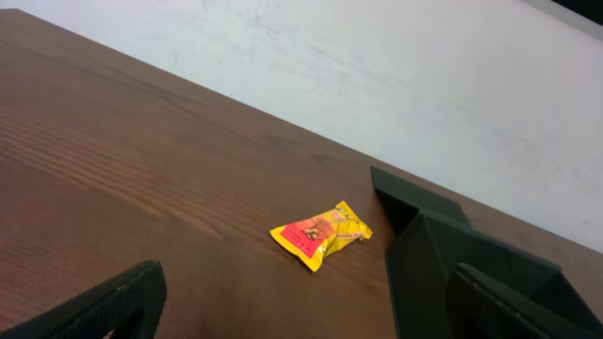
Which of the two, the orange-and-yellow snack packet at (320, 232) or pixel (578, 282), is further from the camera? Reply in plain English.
Pixel (578, 282), by depth.
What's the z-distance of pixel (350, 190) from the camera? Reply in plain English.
About 493 mm from the camera.
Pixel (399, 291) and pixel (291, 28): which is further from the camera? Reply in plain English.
Pixel (291, 28) is the farther one.
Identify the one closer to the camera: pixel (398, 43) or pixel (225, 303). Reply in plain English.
Pixel (225, 303).
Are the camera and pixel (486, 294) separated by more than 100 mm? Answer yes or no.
no
